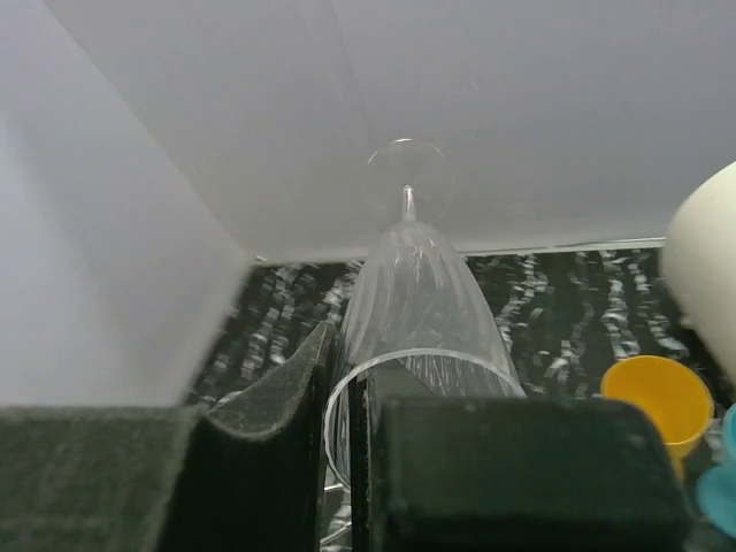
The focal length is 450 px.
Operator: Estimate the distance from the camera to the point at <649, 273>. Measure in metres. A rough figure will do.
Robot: 0.66 m.
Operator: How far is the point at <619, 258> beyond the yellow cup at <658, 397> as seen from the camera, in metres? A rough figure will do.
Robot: 0.27 m.
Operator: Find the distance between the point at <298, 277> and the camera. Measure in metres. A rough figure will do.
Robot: 0.94 m.
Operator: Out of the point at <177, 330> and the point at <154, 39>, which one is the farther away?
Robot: The point at <177, 330>.
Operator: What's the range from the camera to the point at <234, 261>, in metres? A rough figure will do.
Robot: 1.01 m.
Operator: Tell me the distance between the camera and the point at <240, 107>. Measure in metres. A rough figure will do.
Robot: 0.74 m.
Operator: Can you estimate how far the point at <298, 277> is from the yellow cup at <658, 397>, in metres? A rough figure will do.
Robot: 0.68 m.
